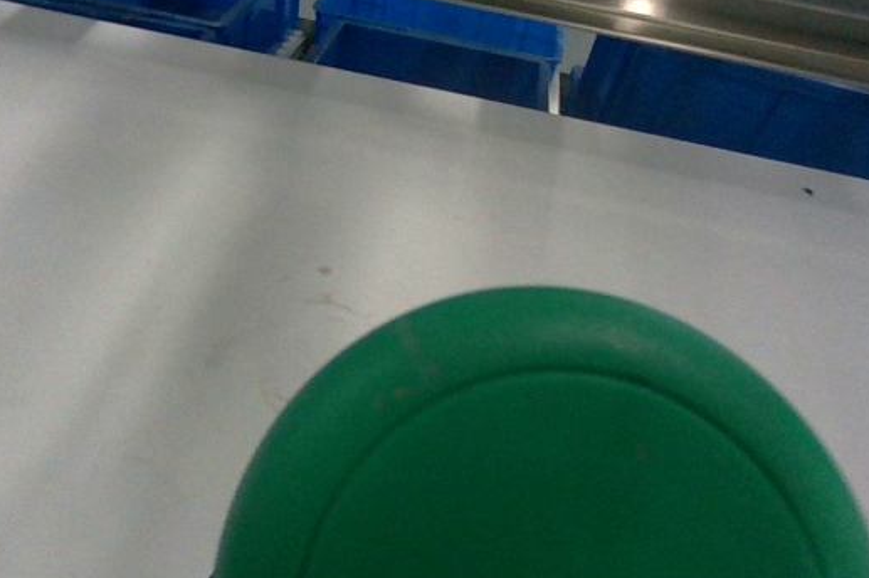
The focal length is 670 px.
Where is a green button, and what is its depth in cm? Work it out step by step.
Location: (553, 504)
Endpoints: (244, 478), (842, 478)
Apparent span = 842 − 244 = 598 px
Physical span ≈ 6.3 cm
Distance from the camera = focal length × physical span / apparent span = 670 × 6.3 / 598 = 7.1 cm
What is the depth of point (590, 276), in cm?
35.0
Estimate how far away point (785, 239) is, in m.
0.382
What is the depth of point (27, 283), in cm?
31.2
